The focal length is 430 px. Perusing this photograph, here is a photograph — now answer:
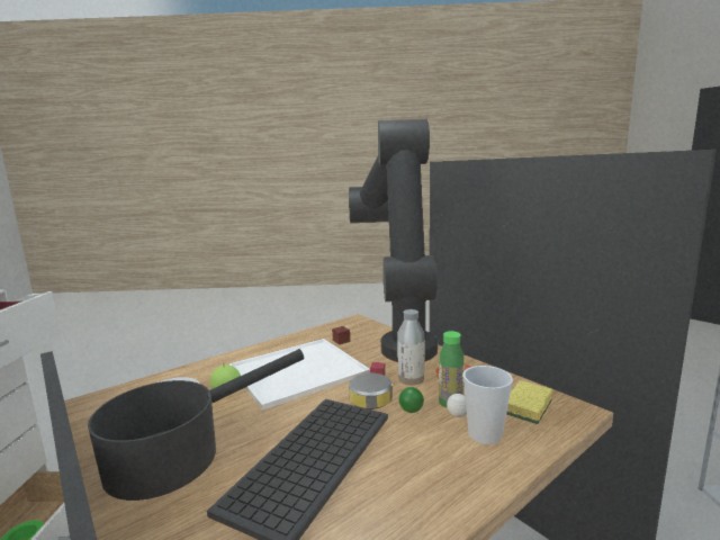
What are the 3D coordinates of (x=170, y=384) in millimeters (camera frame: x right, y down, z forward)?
(-325, 196, 732)

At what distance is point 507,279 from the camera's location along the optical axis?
4.177 ft

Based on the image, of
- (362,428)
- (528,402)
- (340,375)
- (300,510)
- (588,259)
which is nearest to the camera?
(300,510)

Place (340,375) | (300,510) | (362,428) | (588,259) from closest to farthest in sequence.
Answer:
(300,510) < (362,428) < (340,375) < (588,259)

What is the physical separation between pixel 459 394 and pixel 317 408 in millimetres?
257

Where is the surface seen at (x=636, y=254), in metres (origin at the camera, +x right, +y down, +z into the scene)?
(0.643, -0.035, 0.993)

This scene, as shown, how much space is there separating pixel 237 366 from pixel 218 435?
265 millimetres

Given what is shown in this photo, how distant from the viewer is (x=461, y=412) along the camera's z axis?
746 mm

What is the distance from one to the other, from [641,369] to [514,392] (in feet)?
1.489

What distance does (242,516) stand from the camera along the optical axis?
54.1 cm

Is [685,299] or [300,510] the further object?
[685,299]

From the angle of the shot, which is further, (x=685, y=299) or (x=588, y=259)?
(x=588, y=259)

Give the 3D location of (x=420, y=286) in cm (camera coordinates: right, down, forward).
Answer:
(13.4, 3.6, 95.0)

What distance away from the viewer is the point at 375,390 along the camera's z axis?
0.795 meters

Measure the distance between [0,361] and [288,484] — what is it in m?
1.047

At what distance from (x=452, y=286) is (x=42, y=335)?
130.7 cm

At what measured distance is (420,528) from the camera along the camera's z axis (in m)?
0.533

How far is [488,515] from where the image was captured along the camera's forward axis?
548 millimetres

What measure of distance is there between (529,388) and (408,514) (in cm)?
37.0

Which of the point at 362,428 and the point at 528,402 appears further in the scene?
the point at 528,402

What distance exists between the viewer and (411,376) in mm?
877

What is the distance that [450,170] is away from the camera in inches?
53.95

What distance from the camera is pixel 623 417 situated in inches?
42.44
